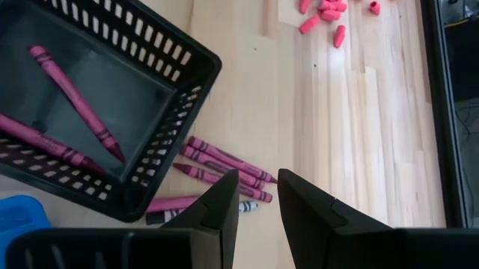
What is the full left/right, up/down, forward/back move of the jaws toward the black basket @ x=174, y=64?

left 58 millimetres; up 43 millimetres; forward 85 millimetres

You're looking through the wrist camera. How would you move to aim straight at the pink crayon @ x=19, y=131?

left 143 millimetres; up 8 millimetres

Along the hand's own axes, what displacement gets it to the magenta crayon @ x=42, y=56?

left 139 millimetres; up 50 millimetres; forward 68 millimetres

